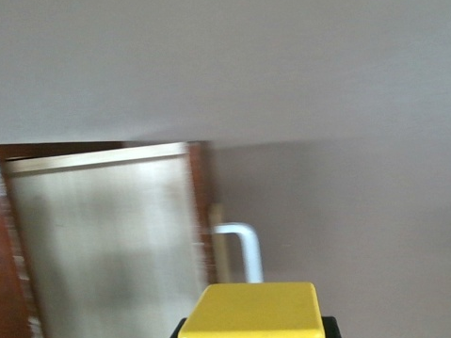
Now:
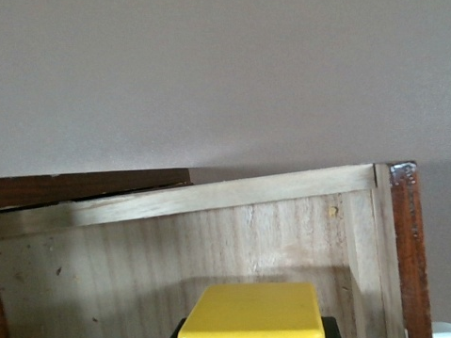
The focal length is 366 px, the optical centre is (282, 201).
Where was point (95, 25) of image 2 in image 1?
[58, 41]
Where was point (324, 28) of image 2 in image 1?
[210, 52]
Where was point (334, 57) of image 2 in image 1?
[217, 71]
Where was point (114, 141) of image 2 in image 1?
[72, 121]
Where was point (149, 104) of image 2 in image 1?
[96, 96]
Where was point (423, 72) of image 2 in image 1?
[272, 83]
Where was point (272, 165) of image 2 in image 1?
[178, 140]
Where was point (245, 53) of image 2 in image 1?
[160, 65]
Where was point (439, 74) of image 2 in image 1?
[282, 85]
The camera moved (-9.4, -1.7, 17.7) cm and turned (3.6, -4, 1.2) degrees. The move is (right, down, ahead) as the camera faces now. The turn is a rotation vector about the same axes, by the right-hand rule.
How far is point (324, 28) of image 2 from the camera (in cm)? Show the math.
In image 1: (210, 52)
Lens distortion: small
Corrected for the turn = (210, 52) rotated by (-3.6, 4, -1.2) degrees = (235, 81)
Disparity in x = 235 - 324 = -89 px
Pixels from centre = 235 - 282 = -47 px
Depth = (focal length * move right - pixels from centre * move ahead) / disparity = (366 * (-9.4) - (-47) * 17.7) / (-89) = (-3440.4 - (-831.9)) / (-89) = -2608.5 / (-89) = 29.3 cm
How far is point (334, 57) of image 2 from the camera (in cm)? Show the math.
In image 1: (217, 71)
Lens distortion: small
Corrected for the turn = (217, 71) rotated by (-3.6, 4, -1.2) degrees = (242, 99)
Disparity in x = 242 - 334 = -92 px
Pixels from centre = 242 - 282 = -40 px
Depth = (focal length * move right - pixels from centre * move ahead) / disparity = (366 * (-9.4) - (-40) * 17.7) / (-92) = (-3440.4 - (-708)) / (-92) = -2732.4 / (-92) = 29.7 cm
